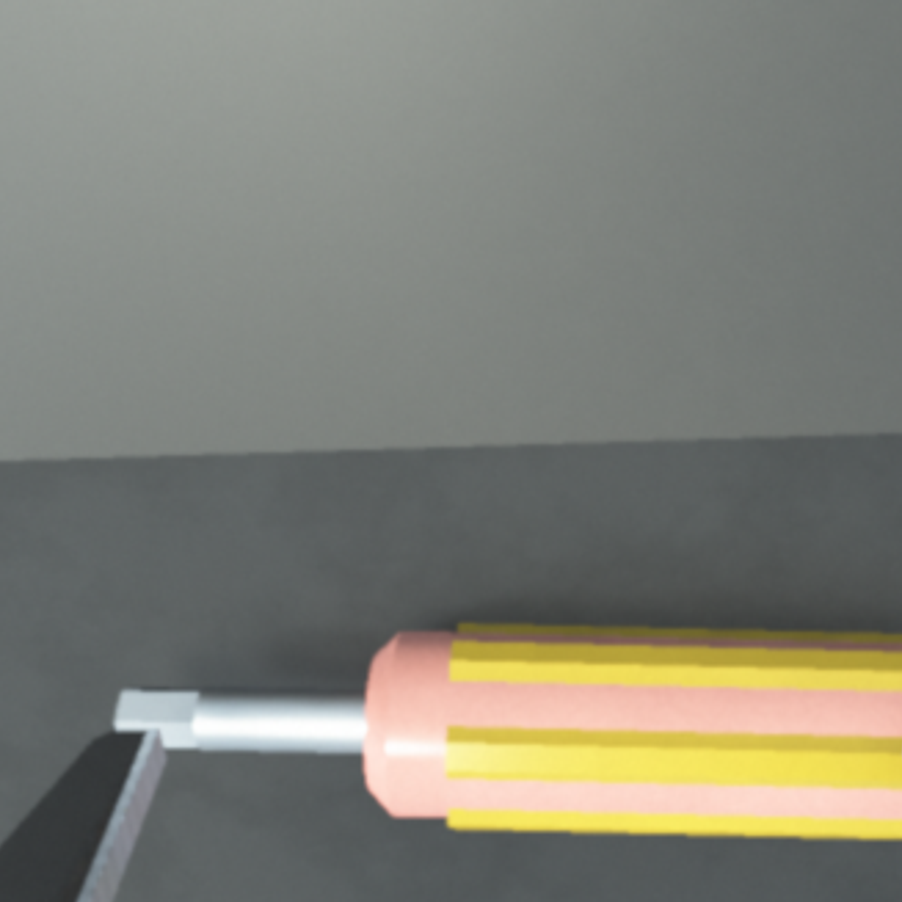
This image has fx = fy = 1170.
Operator: Does pixel 795,4 appear on the left or right relative to the tool tip?
Robot: right
Operator: Along the gripper's forward direction, how far do the fingertips have left to pixel 795,4, in inches? Round it.
Robot: 1 inch
Operator: The screwdriver closer than 0.9 inches to the fingertips?
Robot: yes
